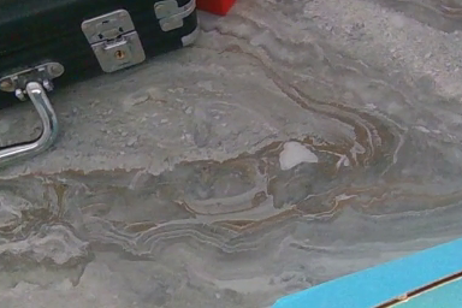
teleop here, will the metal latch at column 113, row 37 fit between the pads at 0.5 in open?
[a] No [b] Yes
a
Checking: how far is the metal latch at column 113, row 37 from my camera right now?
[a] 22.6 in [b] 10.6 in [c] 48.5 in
b
